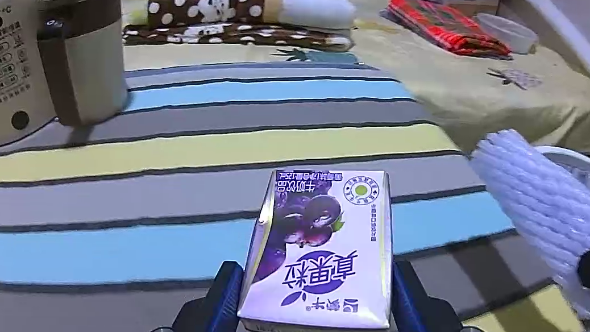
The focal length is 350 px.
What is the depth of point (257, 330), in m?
0.107
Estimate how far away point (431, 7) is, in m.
1.005
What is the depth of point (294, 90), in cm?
37.4
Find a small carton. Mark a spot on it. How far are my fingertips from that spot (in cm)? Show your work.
Where the fingertips would meet: at (317, 268), depth ≈ 13.1 cm
Small carton: at (317, 281), depth ≈ 11.1 cm
Ahead = object depth − fingertip depth = 11.1 − 13.1 = -2.0 cm
Right of the fingertips ≈ 0.0 cm
Down from the fingertips ≈ -0.1 cm
Total distance = √(ahead² + right² + down²) = √((-2.0)² + 0.0² + (-0.1)²) = 2.0 cm
